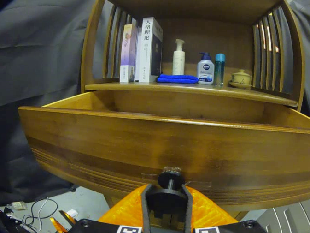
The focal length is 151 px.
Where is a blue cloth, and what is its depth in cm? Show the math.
Location: (178, 79)
Opposite edges: (157, 78), (198, 80)
Span in pixels = √((198 − 157)² + (80 − 78)²) = 41 px
Physical span ≈ 13.3 cm
Distance from the camera = focal length × physical span ÷ span in pixels = 151 × 13.3 ÷ 41 = 49.0 cm
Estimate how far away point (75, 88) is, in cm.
73.7
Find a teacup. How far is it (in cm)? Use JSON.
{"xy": [241, 78], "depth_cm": 48.6}
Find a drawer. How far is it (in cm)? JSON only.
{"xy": [185, 149], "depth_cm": 14.2}
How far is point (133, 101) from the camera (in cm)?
44.1
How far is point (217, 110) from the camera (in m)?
0.42
